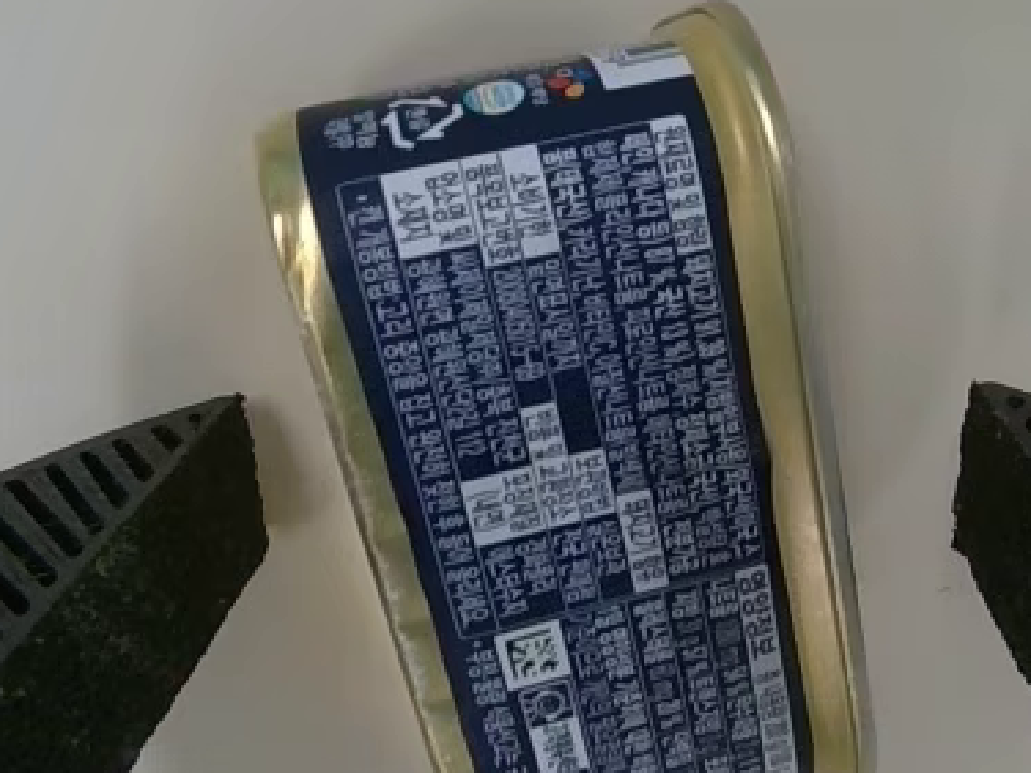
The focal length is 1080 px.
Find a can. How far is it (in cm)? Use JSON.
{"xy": [541, 270], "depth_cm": 10.6}
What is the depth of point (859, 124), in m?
0.170
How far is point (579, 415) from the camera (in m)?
0.110
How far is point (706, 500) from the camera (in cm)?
11.7
